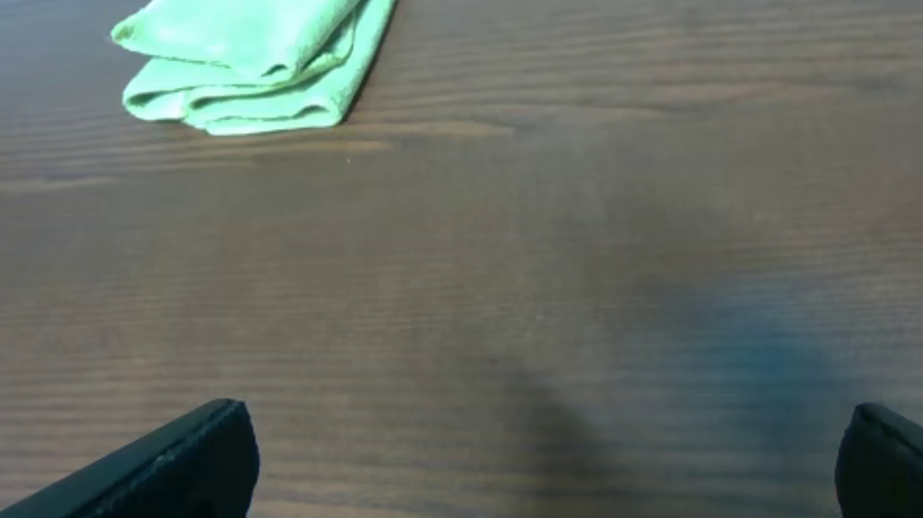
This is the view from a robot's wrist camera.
**Question:** How should I move, left or right, to get my gripper in line with the green cloth at (x=258, y=36)?
**Answer:** left

**Question:** How far from the camera would you say the green cloth at (x=258, y=36) is? Use centimeters. Roughly is fine.
**Answer:** 35 centimetres

